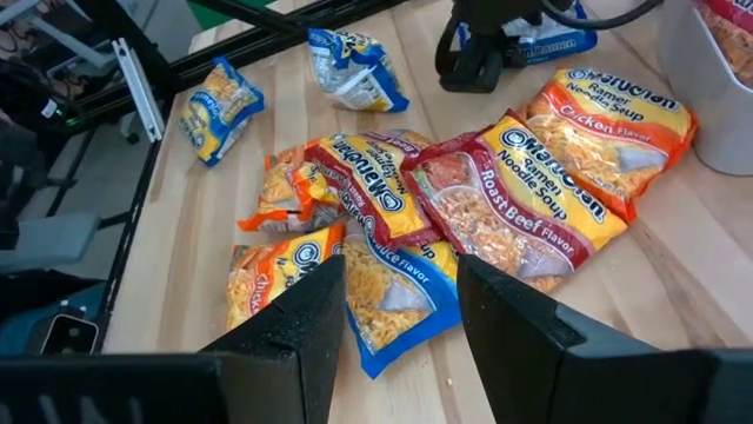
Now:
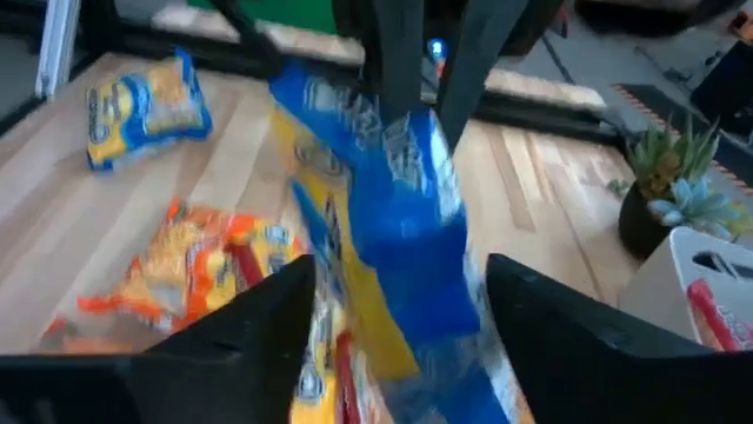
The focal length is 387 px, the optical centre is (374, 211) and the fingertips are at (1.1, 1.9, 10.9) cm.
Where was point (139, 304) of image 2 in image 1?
[272, 214]
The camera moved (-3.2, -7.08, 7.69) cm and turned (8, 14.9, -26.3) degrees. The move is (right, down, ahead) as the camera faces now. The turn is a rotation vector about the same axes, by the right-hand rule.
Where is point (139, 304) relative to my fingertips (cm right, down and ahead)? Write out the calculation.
Match in image 1: (272, 214)
Lens distortion: small
Corrected for the turn = (272, 214) rotated by (-8, -14.9, 26.3) degrees = (155, 195)
Parallax in y = 195 - 304 = -109 px
Pixels from centre = 195 - 211 = -16 px
Depth = (focal length · move down - pixels from centre · move ahead) / parallax = (387 · (-7.08) - (-16) · 7.69) / (-109) = (-2739.96 - (-123.04)) / (-109) = -2616.92 / (-109) = 24.0 cm
Right of the camera ≈ -14.8 cm
Down from the camera ≈ 5.8 cm
Offset = (right, down, depth) - fingertips = (-14.8, 5.8, 24.0) - (1.1, 1.9, 10.9) = (-15.9, 3.9, 13.1) cm
Would closing now pinch that exact spot? no
